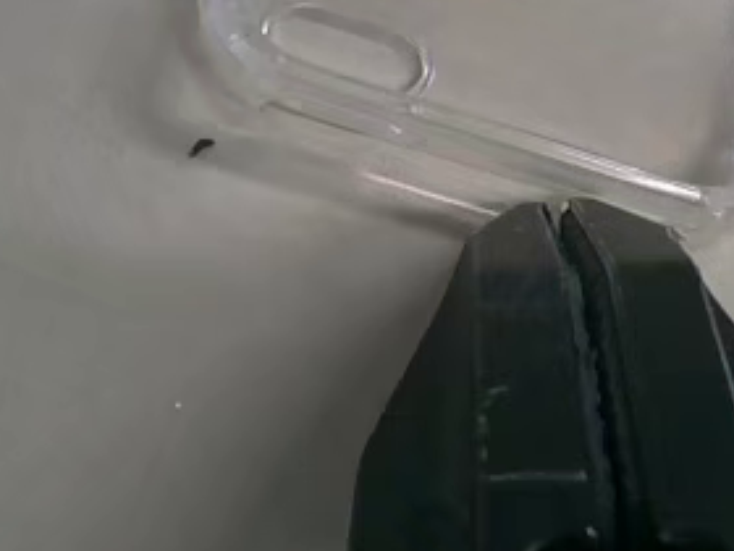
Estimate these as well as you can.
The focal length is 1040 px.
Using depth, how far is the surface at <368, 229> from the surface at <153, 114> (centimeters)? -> The Euclidean distance from the surface at <368, 229> to the surface at <153, 114> measures 2.3 centimetres.
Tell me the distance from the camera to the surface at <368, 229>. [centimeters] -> From the viewpoint of this photo, the surface at <368, 229> is 10.0 centimetres away.
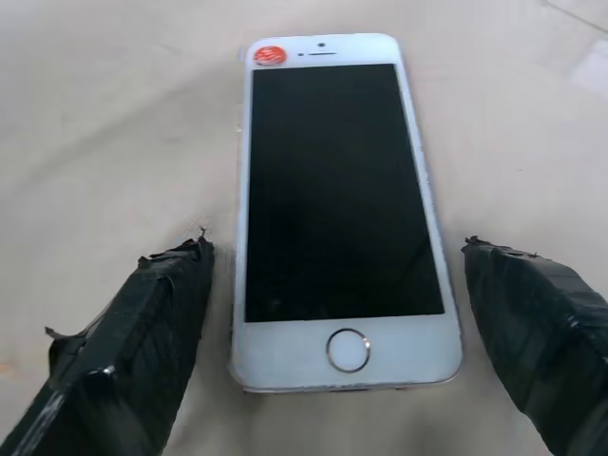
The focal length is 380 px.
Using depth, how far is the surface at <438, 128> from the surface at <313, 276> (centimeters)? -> The Euclidean distance from the surface at <438, 128> to the surface at <313, 276> measures 6.9 centimetres.
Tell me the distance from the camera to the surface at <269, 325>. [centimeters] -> From the viewpoint of this photo, the surface at <269, 325> is 9.0 centimetres away.
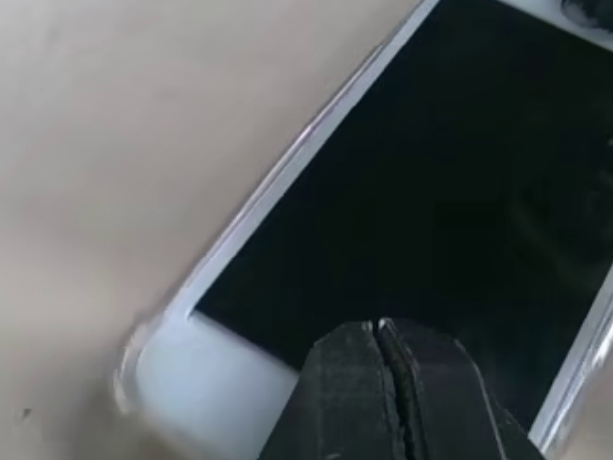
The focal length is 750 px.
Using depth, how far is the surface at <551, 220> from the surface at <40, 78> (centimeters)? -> The Euclidean distance from the surface at <551, 220> to the surface at <40, 78> measures 9.2 centimetres.
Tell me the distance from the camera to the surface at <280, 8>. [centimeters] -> From the viewpoint of this photo, the surface at <280, 8> is 15.2 centimetres away.
